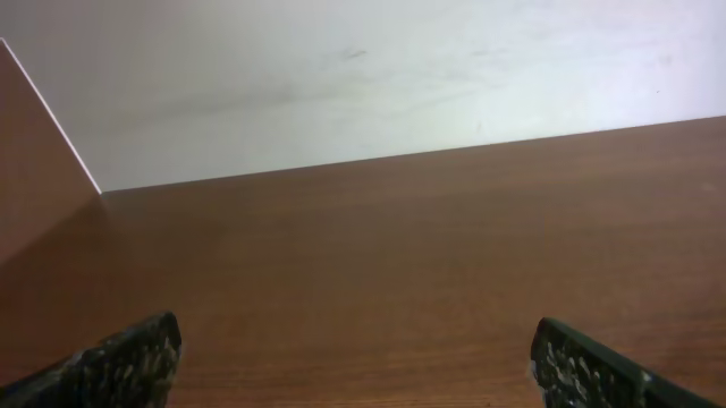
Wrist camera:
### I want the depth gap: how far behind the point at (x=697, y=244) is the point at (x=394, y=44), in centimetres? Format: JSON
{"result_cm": 19.7}

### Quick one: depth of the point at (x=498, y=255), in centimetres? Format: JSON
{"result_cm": 37.0}

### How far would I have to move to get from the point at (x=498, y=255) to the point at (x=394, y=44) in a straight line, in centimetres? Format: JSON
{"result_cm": 34.2}

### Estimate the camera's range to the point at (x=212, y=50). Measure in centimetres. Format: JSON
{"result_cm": 54.9}

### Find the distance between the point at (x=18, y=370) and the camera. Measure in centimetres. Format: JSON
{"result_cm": 33.6}

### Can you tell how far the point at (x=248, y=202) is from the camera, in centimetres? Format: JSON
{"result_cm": 55.6}

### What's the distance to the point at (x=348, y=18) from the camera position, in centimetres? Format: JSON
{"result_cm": 52.1}

